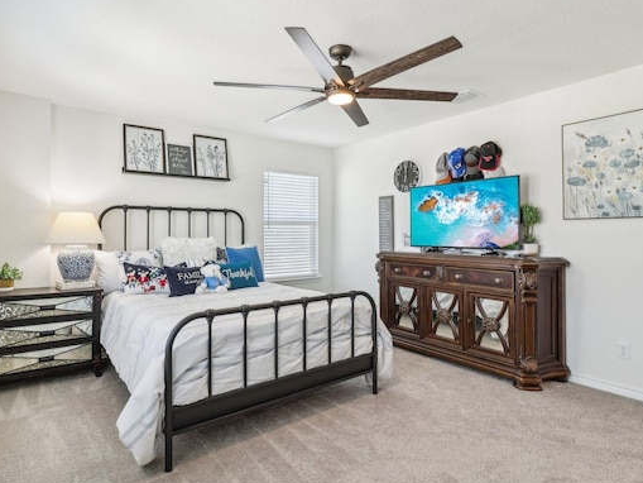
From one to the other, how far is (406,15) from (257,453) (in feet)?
8.53

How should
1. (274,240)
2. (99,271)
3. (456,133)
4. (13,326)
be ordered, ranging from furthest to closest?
1. (274,240)
2. (456,133)
3. (99,271)
4. (13,326)

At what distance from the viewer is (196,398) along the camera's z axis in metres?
2.10

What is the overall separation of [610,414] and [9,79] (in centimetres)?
512

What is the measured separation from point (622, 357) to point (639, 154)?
5.01 feet

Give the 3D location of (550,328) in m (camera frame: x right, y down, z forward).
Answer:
(1.89, 0.72, 3.41)

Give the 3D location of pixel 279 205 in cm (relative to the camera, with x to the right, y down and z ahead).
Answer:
(-57, -49, 525)

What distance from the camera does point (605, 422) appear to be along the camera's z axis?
2670mm

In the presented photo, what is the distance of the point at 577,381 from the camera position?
133 inches

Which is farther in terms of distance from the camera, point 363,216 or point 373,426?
point 363,216

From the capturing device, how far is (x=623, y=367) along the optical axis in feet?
10.3

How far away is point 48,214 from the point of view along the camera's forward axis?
3.49m

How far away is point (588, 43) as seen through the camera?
2649 mm

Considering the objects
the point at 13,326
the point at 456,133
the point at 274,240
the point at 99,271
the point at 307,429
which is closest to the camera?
the point at 307,429

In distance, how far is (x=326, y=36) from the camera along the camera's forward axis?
2.43m

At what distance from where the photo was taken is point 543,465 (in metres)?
2.16

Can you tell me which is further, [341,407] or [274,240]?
[274,240]

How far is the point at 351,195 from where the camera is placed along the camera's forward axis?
5453 mm

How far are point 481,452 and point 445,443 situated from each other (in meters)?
0.19

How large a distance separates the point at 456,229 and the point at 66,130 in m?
3.94

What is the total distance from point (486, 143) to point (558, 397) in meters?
2.21

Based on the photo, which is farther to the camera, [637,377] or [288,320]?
[637,377]

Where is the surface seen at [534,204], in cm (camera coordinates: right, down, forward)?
(190, -34, 364)
